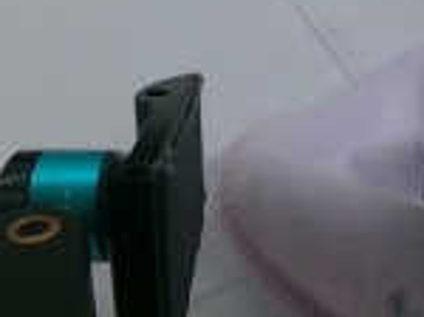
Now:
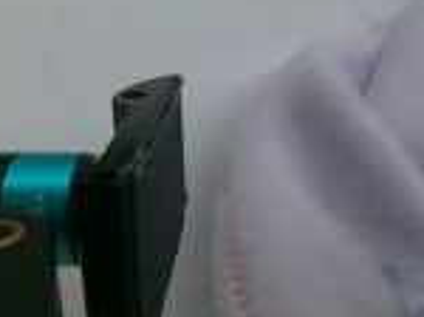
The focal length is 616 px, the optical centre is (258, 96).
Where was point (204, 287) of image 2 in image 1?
hidden
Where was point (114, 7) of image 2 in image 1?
out of view
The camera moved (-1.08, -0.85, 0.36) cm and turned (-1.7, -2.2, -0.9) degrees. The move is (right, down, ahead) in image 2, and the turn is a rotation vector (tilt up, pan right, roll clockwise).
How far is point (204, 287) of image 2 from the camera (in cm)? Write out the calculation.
In image 1: hidden, so can't triangulate
Depth by eye ≈ 12.9 cm
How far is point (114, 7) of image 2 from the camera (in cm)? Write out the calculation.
In image 1: out of view, so can't triangulate
Depth by eye ≈ 16.9 cm
